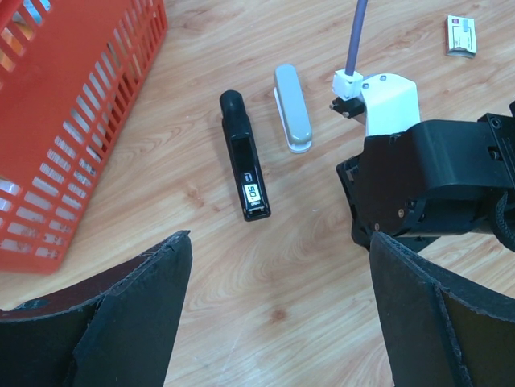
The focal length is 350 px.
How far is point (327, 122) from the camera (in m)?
0.461
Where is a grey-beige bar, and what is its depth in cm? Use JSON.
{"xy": [292, 109], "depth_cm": 41.7}
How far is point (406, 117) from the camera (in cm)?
27.8
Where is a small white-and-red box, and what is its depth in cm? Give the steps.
Pixel: (461, 36)
Endpoints: (446, 36), (475, 36)
Size in pixels = 475 − 446 = 29 px
Physical size ≈ 4.3 cm
Distance = focal length × physical size / size in pixels = 350 × 4.3 / 29 = 51.9 cm
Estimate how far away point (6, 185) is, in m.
0.279
